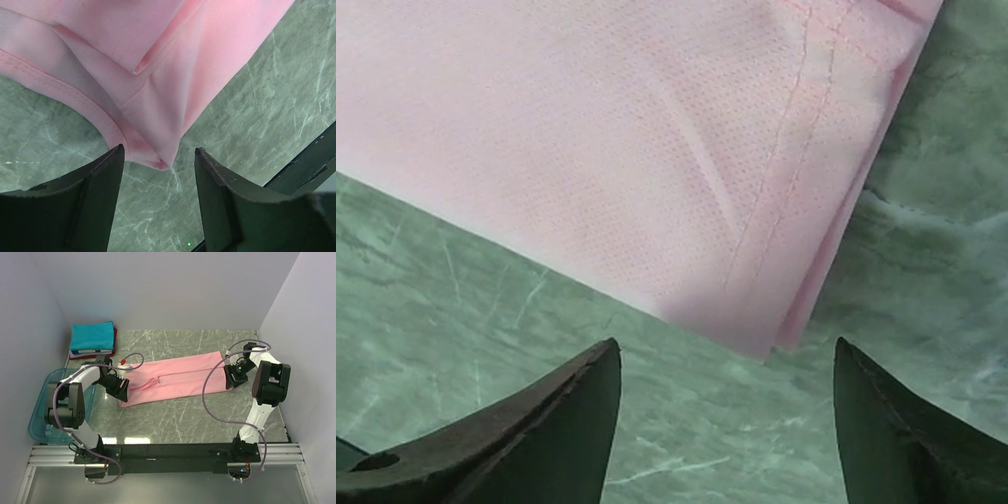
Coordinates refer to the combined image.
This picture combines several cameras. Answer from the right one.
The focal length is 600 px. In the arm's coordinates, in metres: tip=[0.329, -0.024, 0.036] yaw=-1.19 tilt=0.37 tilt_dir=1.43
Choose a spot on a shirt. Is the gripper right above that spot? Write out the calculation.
Shirt: pixel (553, 90)
Going straight down, the gripper lands at: (732, 338)
Error right in the picture ≈ -0.047 m
Error up in the picture ≈ 0.057 m
Picture right, in the arm's axes = (cos(yaw), sin(yaw)) = (cos(-1.19), sin(-1.19)) = (0.372, -0.928)
Picture up, in the arm's axes = (-sin(yaw), cos(yaw)) = (0.928, 0.372)
Move = error right × picture right + error up × picture up = -0.047 × (0.372, -0.928) + 0.057 × (0.928, 0.372) = (0.035, 0.065) m
New position = tip + move = (0.329, -0.024) + (0.035, 0.065) = (0.364, 0.041) m
Distance to move = √(0.035² + 0.065²) = 0.074 m
Lined up (within 0.02 m)? 0.074 ≥ 0.02, so no
